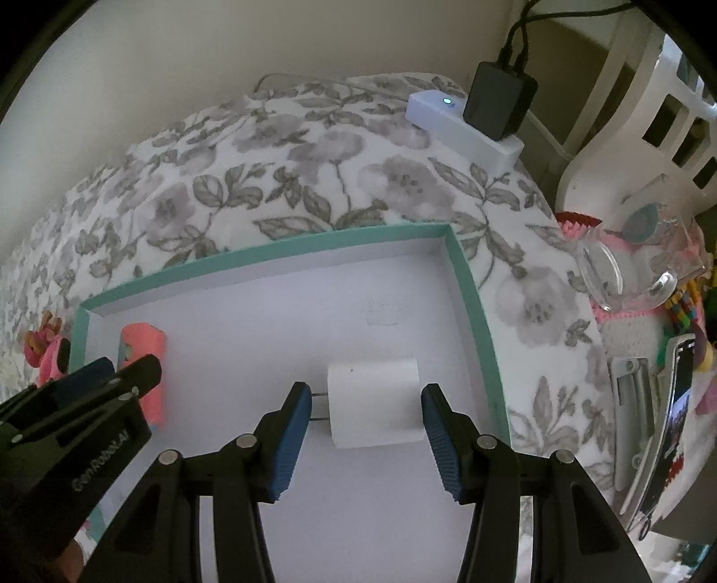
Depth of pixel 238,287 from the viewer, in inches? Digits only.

6.5

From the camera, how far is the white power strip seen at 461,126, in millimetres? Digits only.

191

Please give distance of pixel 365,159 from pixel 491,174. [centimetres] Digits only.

11.4

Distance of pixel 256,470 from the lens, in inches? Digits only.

2.6

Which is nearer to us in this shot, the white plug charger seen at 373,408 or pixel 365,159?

white plug charger seen at 373,408

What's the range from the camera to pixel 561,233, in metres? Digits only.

0.187

